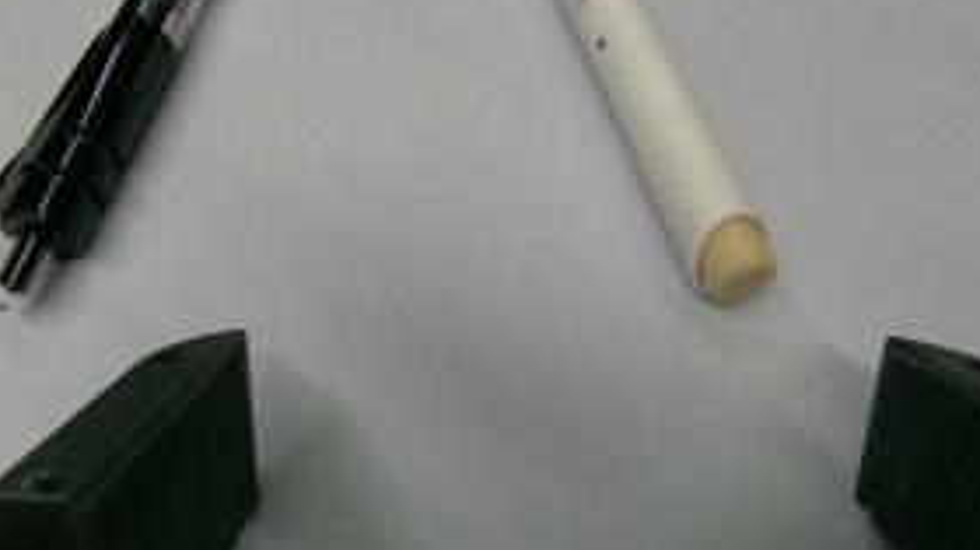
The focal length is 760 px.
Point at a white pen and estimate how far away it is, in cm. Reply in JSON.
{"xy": [642, 96], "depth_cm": 12.2}
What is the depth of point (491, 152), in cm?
13.0
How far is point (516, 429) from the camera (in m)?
0.11
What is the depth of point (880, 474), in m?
0.09
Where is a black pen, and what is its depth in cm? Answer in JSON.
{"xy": [117, 78], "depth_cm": 12.5}
